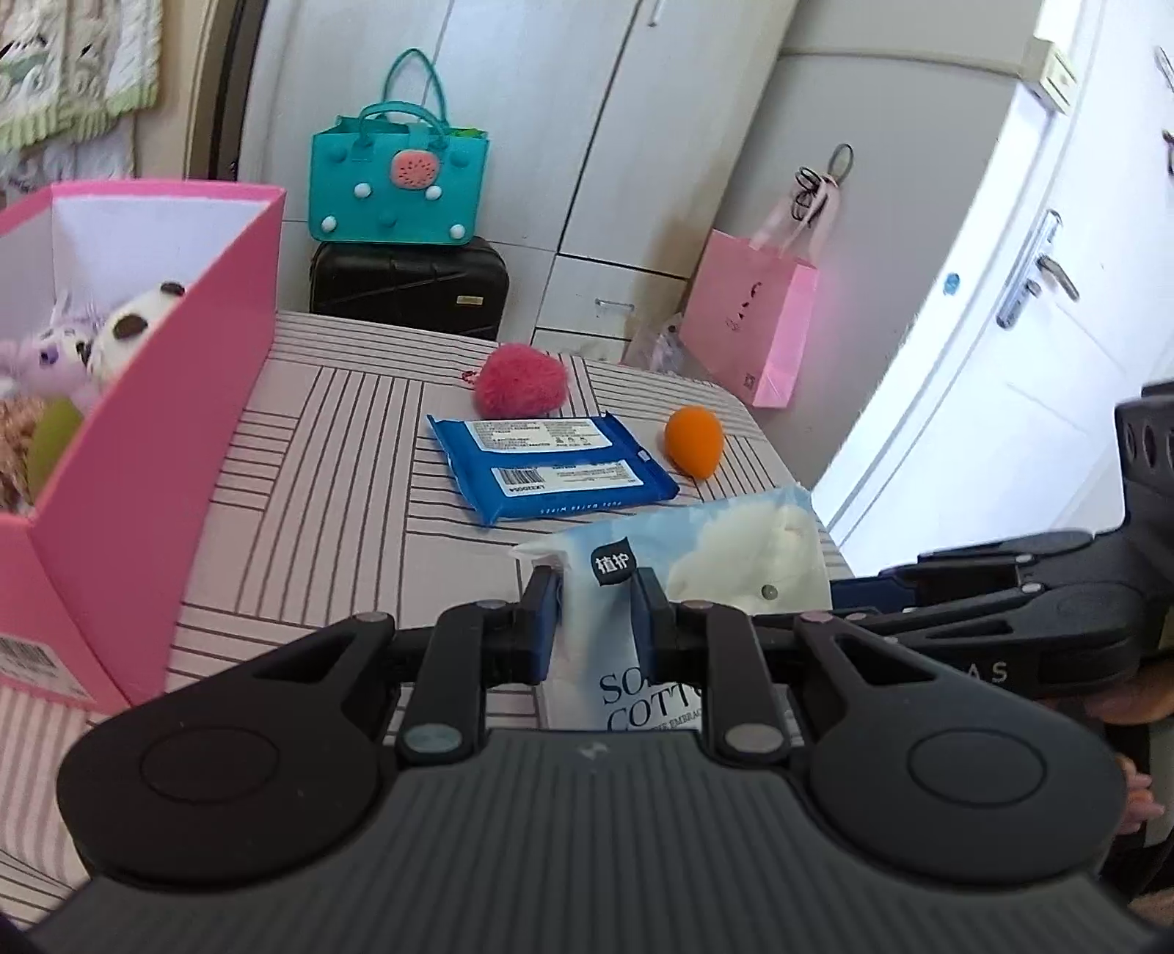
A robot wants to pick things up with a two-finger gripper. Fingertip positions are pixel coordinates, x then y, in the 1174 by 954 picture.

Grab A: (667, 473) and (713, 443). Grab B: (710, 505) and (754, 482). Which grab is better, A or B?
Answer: A

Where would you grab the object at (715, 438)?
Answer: [[649, 415], [737, 495]]

